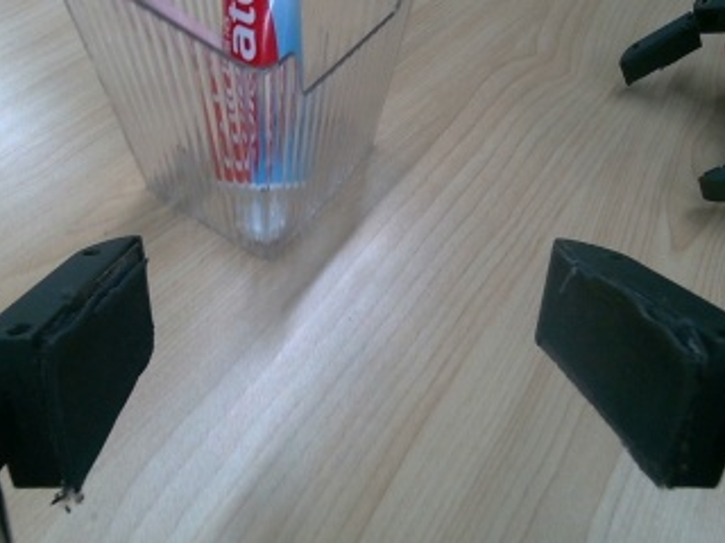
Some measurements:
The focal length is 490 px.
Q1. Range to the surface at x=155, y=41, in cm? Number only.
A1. 14.4

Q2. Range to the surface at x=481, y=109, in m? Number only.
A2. 0.300

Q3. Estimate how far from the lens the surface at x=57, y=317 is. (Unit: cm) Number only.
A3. 6.8

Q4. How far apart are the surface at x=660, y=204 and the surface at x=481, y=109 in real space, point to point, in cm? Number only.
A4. 10.9

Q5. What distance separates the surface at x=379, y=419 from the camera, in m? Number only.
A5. 0.194

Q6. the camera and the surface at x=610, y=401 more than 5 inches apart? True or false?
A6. false

